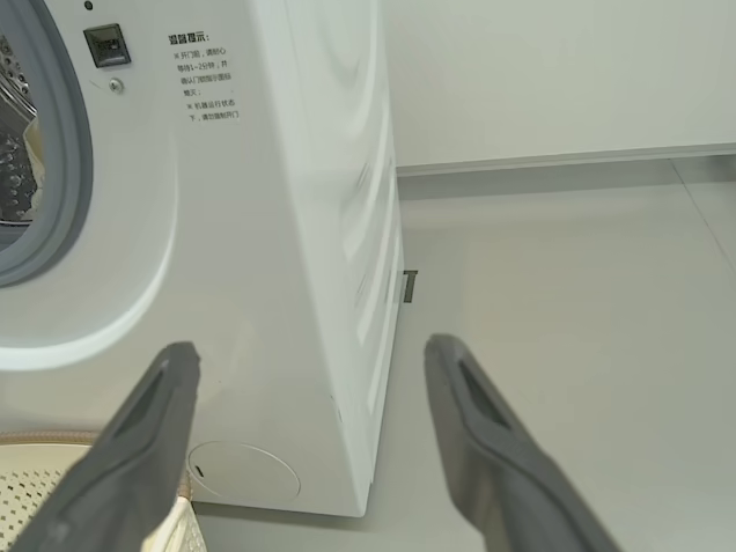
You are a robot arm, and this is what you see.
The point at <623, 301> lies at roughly 775 millimetres from the camera.
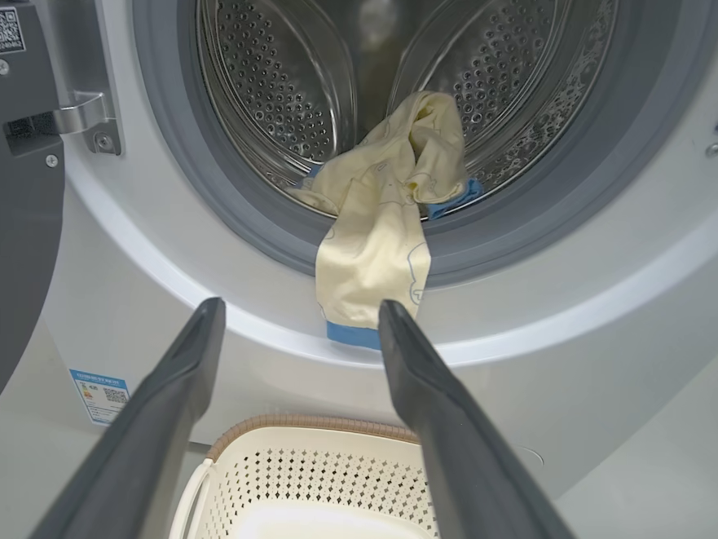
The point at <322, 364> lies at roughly 350 millimetres from the camera.
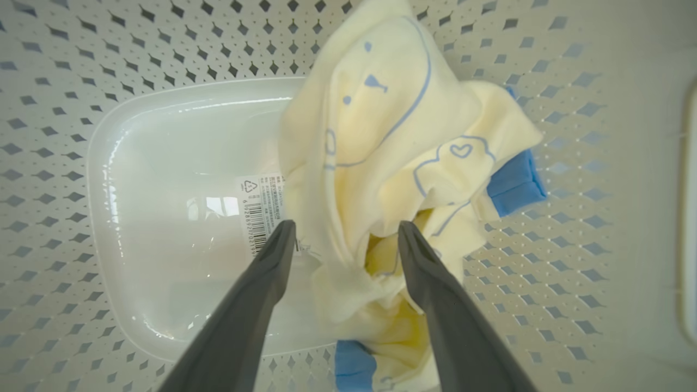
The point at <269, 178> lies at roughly 183 millimetres from the camera.
